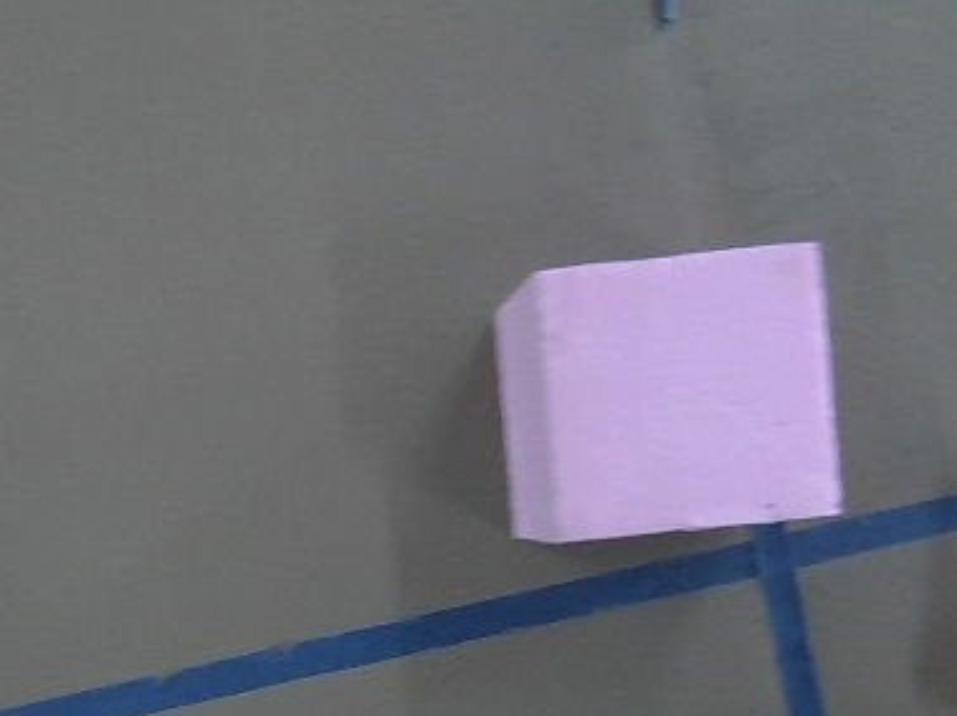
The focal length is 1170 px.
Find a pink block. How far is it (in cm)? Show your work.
Position in the image: (667, 385)
Edges: (654, 261), (680, 526)
Size in the image = √((680 - 654)² + (526 - 261)²) = 266 px
Actual size ≈ 5.7 cm
Distance = focal length × actual size / size in the image = 1170 × 5.7 / 266 = 25.1 cm
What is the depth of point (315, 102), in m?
0.31
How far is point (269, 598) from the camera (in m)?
0.31
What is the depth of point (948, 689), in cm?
31.4
